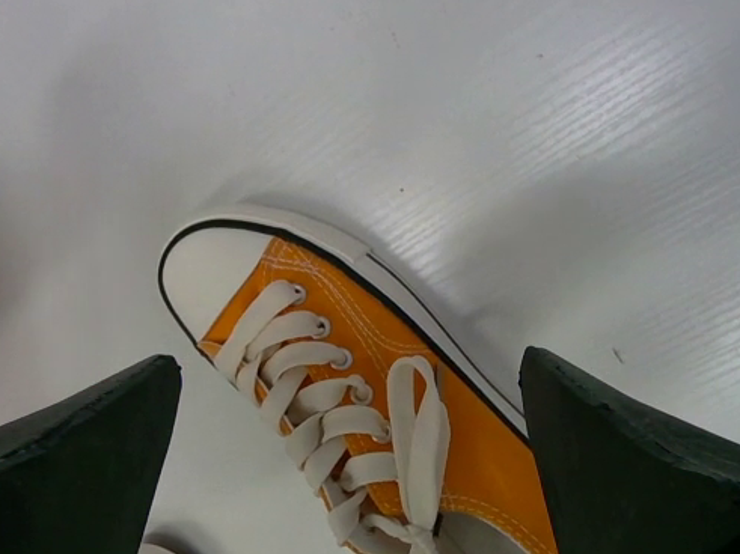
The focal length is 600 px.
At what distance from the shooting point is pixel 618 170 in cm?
23.6

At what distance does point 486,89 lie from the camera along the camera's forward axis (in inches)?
9.80

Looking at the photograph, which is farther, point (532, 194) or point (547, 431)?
point (532, 194)

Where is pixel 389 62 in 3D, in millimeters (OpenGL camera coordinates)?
(8, 94, -261)

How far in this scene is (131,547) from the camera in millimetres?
118

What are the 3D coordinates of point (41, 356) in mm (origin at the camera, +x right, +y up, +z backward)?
(-201, -48, -360)

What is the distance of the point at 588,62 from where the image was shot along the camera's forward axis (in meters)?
0.234

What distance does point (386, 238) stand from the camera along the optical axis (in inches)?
10.78

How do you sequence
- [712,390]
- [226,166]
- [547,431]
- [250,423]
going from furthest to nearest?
[250,423] > [226,166] > [712,390] > [547,431]

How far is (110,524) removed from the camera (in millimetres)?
109

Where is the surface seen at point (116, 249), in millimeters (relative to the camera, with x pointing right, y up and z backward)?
(-140, 15, -327)

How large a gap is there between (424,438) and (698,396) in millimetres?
117

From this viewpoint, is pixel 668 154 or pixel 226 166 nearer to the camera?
pixel 668 154

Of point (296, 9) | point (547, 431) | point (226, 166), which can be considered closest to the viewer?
point (547, 431)

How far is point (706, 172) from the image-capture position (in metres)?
0.226

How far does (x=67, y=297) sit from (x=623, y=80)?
0.311m

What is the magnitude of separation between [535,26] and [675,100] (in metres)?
0.061

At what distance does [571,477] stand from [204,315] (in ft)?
0.615

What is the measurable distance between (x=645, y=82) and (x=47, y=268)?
326mm

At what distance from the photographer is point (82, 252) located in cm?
33.6

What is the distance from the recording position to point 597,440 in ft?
0.325

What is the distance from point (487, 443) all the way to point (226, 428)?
0.507ft
